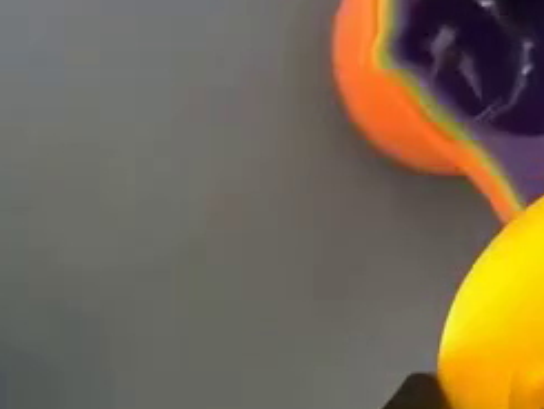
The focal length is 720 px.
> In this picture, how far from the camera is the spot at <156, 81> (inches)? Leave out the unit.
8.9
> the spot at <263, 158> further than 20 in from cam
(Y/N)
N
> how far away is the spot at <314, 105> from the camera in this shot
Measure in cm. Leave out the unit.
23.5
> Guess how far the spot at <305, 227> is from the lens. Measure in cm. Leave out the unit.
23.0
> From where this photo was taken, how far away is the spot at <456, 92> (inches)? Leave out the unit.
9.3
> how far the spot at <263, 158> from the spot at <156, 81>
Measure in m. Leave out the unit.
0.038
